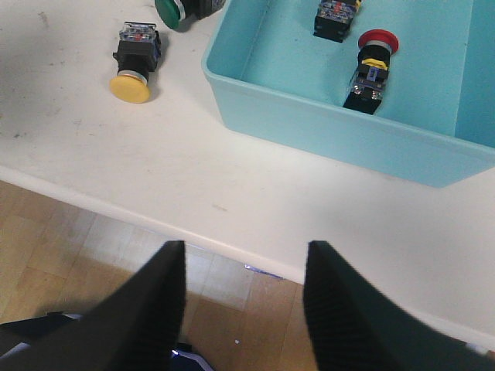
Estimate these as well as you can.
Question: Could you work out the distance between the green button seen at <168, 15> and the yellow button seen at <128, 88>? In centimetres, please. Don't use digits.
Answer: Nine centimetres.

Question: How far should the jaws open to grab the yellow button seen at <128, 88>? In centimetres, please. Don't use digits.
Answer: Four centimetres.

